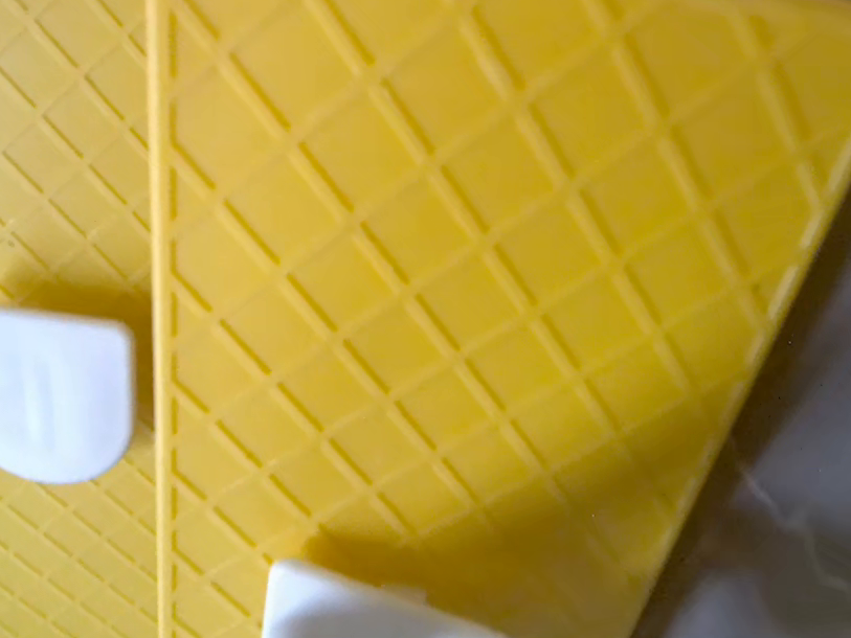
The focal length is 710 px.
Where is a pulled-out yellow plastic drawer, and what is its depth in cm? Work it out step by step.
Position in the image: (509, 145)
Edges: (157, 300), (795, 290)
Apparent size = sqrt((795 - 157)^2 + (300 - 290)^2) = 638 px
Physical size: about 7.1 cm
Distance = focal length * physical size / apparent size = 710 * 7.1 / 638 = 7.9 cm
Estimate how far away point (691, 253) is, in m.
0.076
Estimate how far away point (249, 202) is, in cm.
7.5
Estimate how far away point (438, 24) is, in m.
0.067
